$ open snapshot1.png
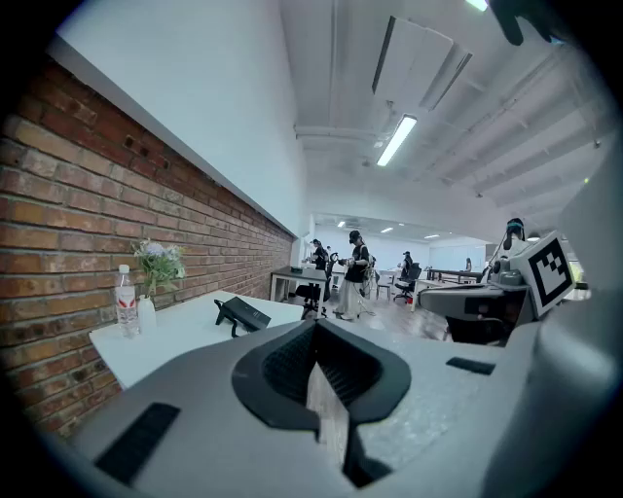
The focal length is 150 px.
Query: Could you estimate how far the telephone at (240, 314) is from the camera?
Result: 51 cm.
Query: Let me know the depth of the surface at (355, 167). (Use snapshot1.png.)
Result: 307 cm.
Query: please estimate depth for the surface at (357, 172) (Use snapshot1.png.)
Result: 334 cm.
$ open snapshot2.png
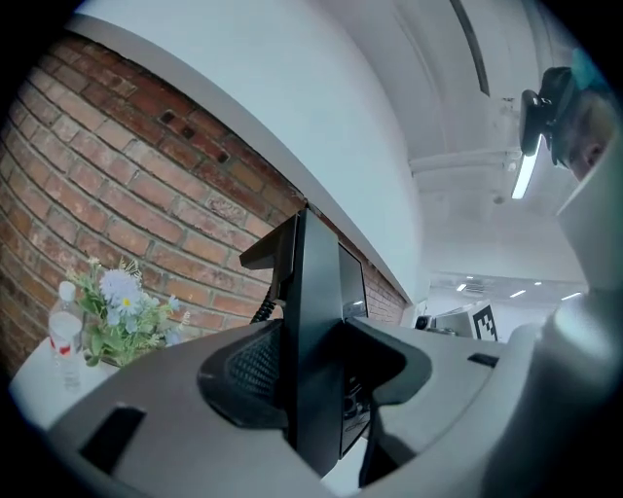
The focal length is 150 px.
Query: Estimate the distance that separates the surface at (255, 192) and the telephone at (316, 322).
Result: 43 cm.
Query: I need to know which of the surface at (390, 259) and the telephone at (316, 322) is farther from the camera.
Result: The surface at (390, 259).
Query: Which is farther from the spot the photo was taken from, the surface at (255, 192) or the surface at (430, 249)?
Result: The surface at (430, 249).
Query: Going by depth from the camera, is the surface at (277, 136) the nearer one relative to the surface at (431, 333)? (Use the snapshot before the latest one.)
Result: Yes.
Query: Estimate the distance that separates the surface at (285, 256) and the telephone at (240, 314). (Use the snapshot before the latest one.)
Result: 248 cm.
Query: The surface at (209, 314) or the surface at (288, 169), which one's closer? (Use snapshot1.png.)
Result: The surface at (209, 314).
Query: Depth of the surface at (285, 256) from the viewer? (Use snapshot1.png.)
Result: 297 cm.
